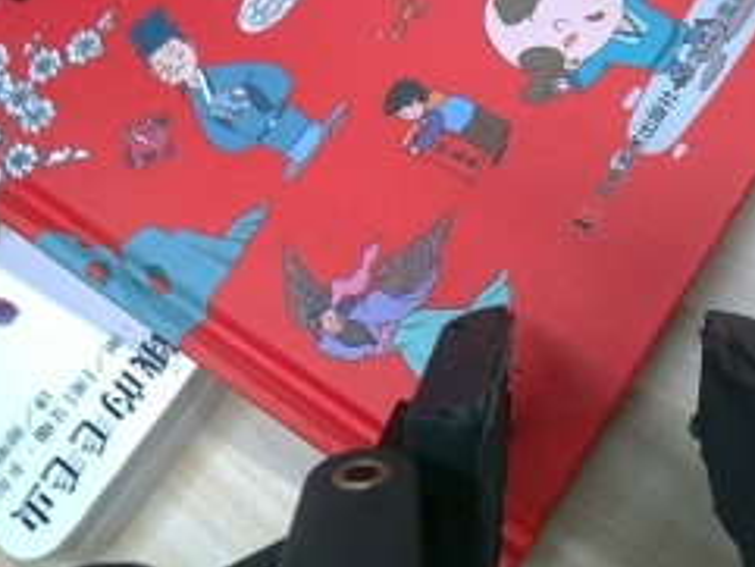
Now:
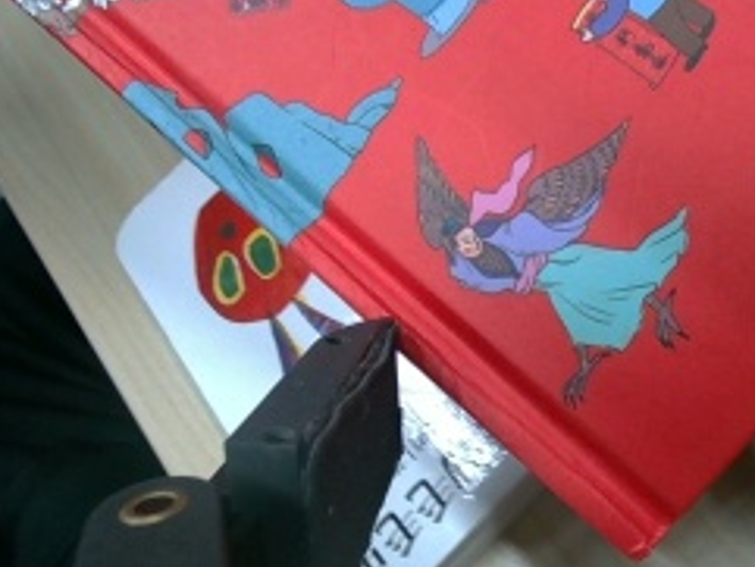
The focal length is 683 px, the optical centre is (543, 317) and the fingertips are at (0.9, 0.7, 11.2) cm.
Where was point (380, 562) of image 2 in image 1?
[48, 504]
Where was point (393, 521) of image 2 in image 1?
[58, 464]
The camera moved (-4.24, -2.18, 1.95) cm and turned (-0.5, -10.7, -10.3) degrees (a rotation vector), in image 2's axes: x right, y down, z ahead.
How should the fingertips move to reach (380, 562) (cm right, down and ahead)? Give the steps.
Same point in image 1: (48, 504)
Lens distortion: small
With the camera's turn undone = (48, 504) rotated by (0.5, 10.7, 10.3) degrees = (200, 407)
Shift in x = 200 - 380 = -180 px
Pixels from centre = 200 - 543 = -343 px
Depth = (focal length × move right - pixels from centre × move ahead) / shift = (683 × (-4.24) - (-343) × 1.95) / (-180) = (-2895.92 - (-668.85)) / (-180) = -2227.07 / (-180) = 12.4 cm
Right of the camera = (x - centre x) × depth / focal length = (380 - 543) × 12.4 / 683 = -3.0 cm
Down from the camera = (y - centre y) × depth / focal length = (562 - 317) × 12.4 / 683 = 4.4 cm
Offset = (right, down, depth) - fingertips = (-3.0, 4.4, 12.4) - (0.9, 0.7, 11.2) = (-3.9, 3.7, 1.2) cm
Between the fingers? no
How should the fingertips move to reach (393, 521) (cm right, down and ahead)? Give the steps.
Same point in image 1: (58, 464)
Lens distortion: small
With the camera's turn undone = (58, 464) rotated by (0.5, 10.7, 10.3) degrees = (214, 374)
Shift in x = 214 - 393 = -179 px
Pixels from centre = 214 - 543 = -329 px
Depth = (focal length × move right - pixels from centre × move ahead) / shift = (683 × (-4.24) - (-329) × 1.95) / (-179) = (-2895.92 - (-641.55)) / (-179) = -2254.37 / (-179) = 12.6 cm
Right of the camera = (x - centre x) × depth / focal length = (393 - 543) × 12.6 / 683 = -2.8 cm
Down from the camera = (y - centre y) × depth / focal length = (521 - 317) × 12.6 / 683 = 3.8 cm
Offset = (right, down, depth) - fingertips = (-2.8, 3.8, 12.6) - (0.9, 0.7, 11.2) = (-3.7, 3.1, 1.4) cm
Between the fingers? no
